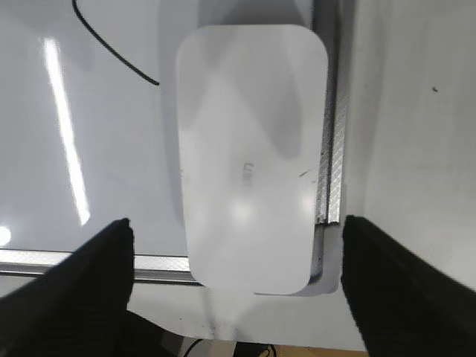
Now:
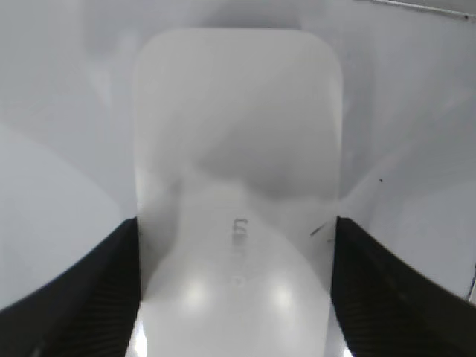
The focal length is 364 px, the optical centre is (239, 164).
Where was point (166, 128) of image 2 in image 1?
out of view
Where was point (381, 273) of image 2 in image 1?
on the gripper
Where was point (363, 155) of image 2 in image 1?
out of view
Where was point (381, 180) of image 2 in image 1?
out of view
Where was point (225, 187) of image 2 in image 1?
out of view
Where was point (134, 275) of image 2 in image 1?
on the gripper
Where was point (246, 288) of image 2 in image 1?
out of view
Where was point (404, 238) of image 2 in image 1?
out of view
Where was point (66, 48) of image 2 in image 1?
out of view
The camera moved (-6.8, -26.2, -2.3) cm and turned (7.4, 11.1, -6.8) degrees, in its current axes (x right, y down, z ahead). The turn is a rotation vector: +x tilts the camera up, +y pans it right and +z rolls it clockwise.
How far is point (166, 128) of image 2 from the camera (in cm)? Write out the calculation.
Same point in image 1: out of view, so can't triangulate
Estimated depth ≈ 10.3 cm
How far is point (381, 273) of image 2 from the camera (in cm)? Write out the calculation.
Same point in image 1: it moves with the camera, so can't triangulate
Estimated depth ≈ 8.4 cm
